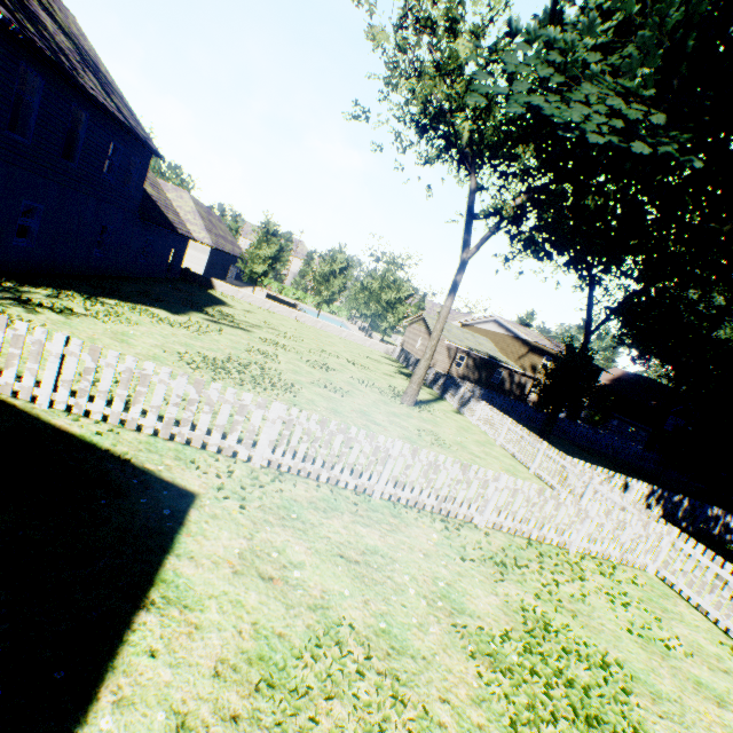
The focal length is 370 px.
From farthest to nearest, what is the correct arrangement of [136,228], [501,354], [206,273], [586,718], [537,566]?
[501,354]
[206,273]
[136,228]
[537,566]
[586,718]

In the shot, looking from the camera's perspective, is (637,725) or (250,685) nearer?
(250,685)

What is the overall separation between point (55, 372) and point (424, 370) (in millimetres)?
13297

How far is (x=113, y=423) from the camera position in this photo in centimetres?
624

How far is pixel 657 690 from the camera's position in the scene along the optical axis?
521 cm

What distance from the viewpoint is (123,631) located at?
329cm

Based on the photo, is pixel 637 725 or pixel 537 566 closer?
pixel 637 725

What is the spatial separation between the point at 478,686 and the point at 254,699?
2.54 metres

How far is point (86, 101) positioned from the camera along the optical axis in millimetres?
13625

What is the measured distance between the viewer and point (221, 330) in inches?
664

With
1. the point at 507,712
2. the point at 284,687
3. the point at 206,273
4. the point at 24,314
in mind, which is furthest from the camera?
the point at 206,273

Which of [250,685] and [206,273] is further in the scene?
[206,273]

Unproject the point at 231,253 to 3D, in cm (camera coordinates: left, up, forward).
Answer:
(1650, 1383, 4494)

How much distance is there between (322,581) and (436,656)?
1585 mm

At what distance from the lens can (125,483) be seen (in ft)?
16.7

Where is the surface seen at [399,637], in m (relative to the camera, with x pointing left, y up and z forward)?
(-0.39, -3.23, 4.37)

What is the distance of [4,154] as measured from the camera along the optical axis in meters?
11.1

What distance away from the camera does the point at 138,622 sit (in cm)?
341

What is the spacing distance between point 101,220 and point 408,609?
20452 millimetres

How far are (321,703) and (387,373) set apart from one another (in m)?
20.9

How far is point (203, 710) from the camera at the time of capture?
296 centimetres

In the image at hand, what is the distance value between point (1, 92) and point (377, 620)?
16.2m

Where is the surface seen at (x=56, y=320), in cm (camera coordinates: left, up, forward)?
(858, 128, 1015)
